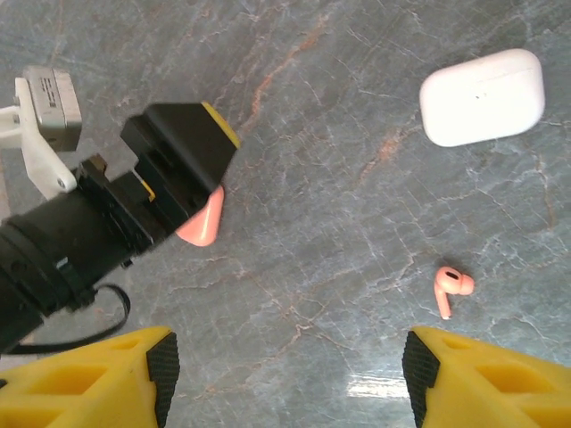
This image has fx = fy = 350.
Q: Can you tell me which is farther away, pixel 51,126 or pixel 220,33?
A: Pixel 220,33, it's more distant.
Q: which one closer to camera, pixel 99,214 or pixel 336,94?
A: Closer: pixel 99,214
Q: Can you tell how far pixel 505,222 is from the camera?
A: About 20.1 cm.
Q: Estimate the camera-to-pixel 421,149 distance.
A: The camera is 22.1 cm from pixel 421,149.
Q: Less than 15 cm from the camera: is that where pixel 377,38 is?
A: No.
